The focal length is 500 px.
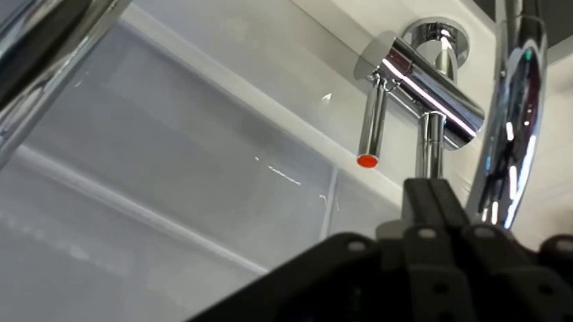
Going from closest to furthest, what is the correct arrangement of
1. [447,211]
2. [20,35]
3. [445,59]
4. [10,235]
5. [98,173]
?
[447,211] → [20,35] → [10,235] → [98,173] → [445,59]

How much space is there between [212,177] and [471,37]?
0.225m

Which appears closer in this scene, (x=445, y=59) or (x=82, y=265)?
(x=82, y=265)

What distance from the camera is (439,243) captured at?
11.9 centimetres

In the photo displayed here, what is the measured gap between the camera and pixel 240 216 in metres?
0.295

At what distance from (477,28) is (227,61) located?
0.620 ft

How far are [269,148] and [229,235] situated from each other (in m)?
0.069

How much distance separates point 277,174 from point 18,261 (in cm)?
15.2

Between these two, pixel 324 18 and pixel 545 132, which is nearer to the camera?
pixel 324 18

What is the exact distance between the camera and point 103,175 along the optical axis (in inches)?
10.03

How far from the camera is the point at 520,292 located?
92 mm

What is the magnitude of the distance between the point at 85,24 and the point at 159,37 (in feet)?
0.335

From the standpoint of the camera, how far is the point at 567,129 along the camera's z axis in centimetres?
40.7

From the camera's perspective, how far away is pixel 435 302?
0.091 metres

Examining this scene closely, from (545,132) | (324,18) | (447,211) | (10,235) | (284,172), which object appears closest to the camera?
(447,211)

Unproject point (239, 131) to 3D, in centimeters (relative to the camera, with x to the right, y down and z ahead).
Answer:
(-2.9, -1.9, 31.8)

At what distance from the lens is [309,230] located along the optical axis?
0.325 meters

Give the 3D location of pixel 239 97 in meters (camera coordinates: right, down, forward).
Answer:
(-0.030, -0.041, 0.327)

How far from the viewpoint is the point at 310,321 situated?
10.4 cm

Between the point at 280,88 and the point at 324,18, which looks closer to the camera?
the point at 280,88

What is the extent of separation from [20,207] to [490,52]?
32.9 centimetres

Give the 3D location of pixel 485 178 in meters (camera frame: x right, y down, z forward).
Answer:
(0.069, 0.006, 0.167)

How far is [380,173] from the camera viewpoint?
0.370 m
